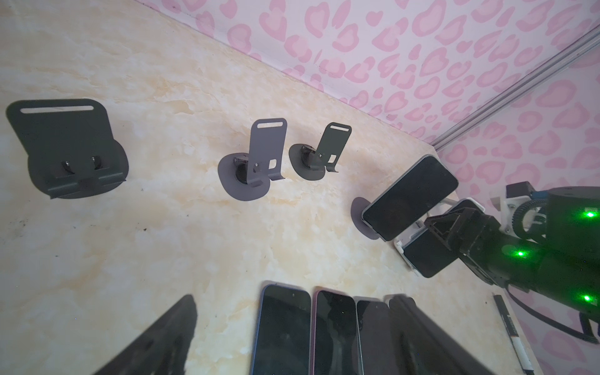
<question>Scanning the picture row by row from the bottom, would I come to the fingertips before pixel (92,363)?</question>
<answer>No.</answer>
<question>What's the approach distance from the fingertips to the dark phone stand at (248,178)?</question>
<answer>0.197 m.</answer>
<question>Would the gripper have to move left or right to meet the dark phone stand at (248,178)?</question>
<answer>Left.</answer>
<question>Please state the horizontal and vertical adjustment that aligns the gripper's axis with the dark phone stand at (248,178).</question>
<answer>Left: 0.055 m, then down: 0.030 m.</answer>
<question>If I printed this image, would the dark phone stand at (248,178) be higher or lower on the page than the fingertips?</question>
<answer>Higher.</answer>
